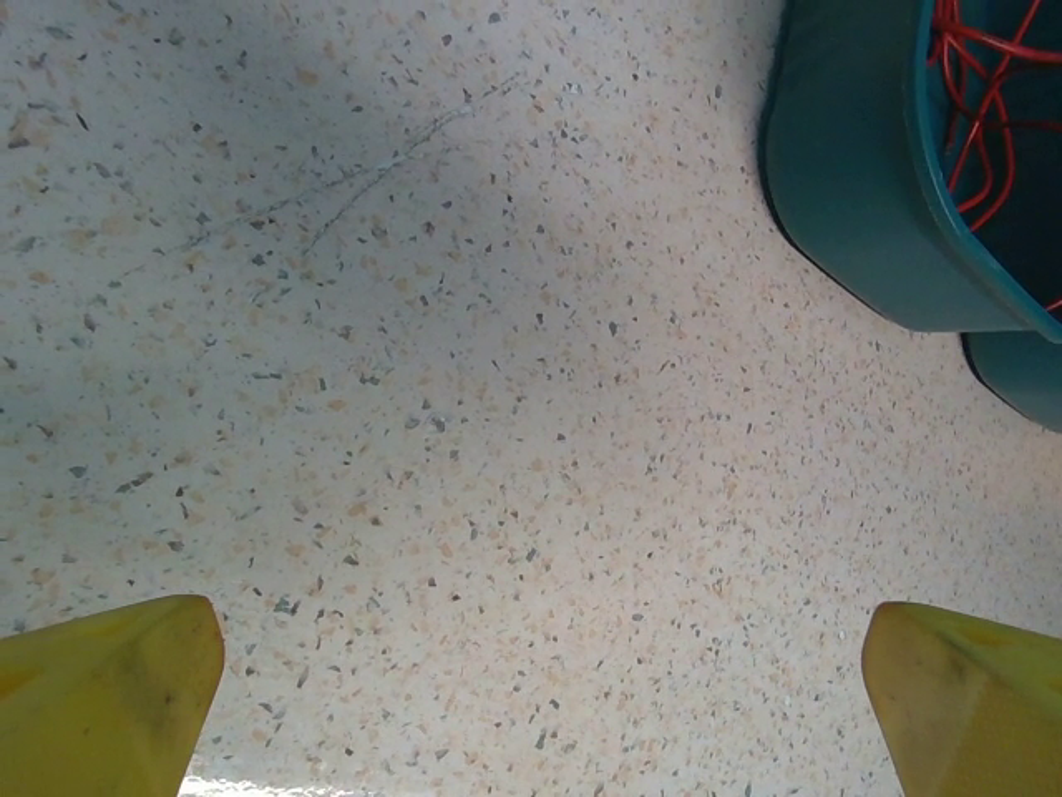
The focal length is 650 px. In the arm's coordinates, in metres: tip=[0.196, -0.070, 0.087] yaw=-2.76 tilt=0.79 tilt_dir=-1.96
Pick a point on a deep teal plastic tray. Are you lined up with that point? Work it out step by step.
Deep teal plastic tray: at (857, 107)
Going straight down, the gripper lands at: (357, 553)
Offset right in the image ≈ 0.142 m
Offset up in the image ≈ 0.134 m
Image right, in the arm's axes = (cos(yaw), sin(yaw)) = (cos(-2.76), sin(-2.76)) = (-0.928, -0.372)
Image up, in the arm's axes = (-sin(yaw), cos(yaw)) = (0.372, -0.928)
Move = offset right × image right + offset up × image up = 0.142 × (-0.928, -0.372) + 0.134 × (0.372, -0.928) = (-0.082, -0.177) m
Target = tip + move = (0.196, -0.070) + (-0.082, -0.177) = (0.114, -0.247) m
Distance to move = √((-0.082)² + (-0.177)²) = 0.195 m
Lined up (within 0.02 m)? 0.195 ≥ 0.02, so no
